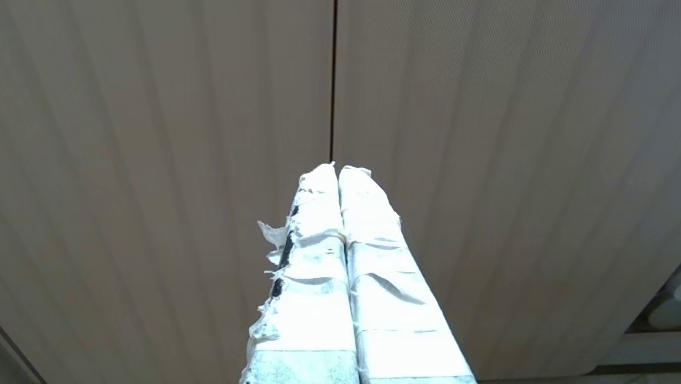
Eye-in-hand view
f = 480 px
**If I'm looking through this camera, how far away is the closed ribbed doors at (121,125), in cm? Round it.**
38

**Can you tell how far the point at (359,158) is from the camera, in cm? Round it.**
43

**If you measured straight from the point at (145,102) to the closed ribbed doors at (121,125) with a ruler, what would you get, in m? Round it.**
0.03

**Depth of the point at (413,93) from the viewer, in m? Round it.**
0.39

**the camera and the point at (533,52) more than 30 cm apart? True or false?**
True.

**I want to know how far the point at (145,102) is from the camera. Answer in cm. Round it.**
37

